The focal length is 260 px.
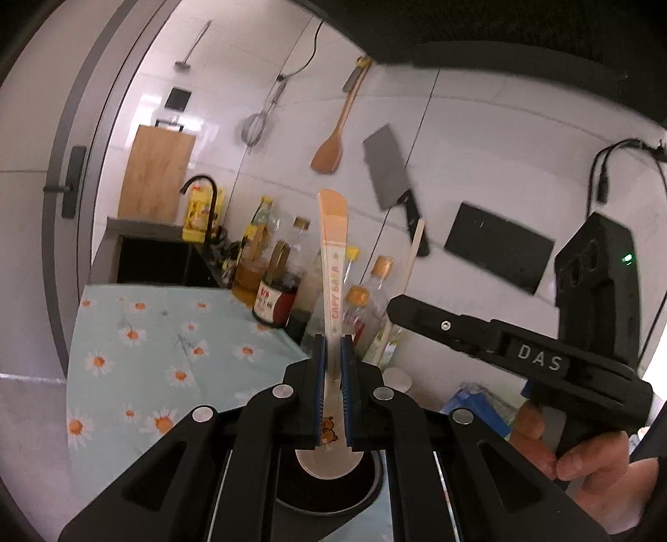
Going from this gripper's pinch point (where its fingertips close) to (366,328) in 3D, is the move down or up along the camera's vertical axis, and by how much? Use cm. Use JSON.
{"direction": "down", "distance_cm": 5.2}

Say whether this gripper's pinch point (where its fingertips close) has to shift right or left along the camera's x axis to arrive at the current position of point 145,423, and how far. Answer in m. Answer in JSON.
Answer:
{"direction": "left", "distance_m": 0.246}

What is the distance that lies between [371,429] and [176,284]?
108.4cm

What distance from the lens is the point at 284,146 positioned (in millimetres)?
758

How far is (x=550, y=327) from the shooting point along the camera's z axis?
0.278 m

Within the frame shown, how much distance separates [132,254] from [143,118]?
1.711 feet

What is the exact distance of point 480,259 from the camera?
35.9 cm

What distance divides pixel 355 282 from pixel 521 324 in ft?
1.077

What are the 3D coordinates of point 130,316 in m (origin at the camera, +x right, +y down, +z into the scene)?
(-0.411, 0.075, 0.394)

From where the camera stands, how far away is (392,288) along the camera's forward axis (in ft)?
1.546

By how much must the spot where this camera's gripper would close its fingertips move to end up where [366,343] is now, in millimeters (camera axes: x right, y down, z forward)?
(56, 80, 315)

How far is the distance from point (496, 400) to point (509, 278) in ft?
0.615

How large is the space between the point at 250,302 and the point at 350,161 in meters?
0.432

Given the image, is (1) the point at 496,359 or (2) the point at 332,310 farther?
(2) the point at 332,310

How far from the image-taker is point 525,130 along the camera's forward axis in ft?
0.961

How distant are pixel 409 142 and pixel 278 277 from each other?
0.405m

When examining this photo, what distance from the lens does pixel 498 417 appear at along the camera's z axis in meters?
0.283

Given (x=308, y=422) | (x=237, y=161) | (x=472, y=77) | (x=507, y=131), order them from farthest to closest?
(x=237, y=161), (x=472, y=77), (x=507, y=131), (x=308, y=422)

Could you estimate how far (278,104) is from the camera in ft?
2.709

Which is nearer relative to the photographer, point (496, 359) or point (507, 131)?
point (496, 359)

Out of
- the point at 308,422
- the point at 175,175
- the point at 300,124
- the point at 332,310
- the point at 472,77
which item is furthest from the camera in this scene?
the point at 175,175

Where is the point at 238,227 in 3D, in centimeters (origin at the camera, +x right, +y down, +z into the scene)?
(-37.2, -19.9, 93.4)

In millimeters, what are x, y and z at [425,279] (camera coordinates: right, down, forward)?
(158, 2, 432)

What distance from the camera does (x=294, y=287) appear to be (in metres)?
0.567

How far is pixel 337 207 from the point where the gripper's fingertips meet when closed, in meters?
0.074

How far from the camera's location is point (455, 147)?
38.9 centimetres

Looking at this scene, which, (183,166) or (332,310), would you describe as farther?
(183,166)
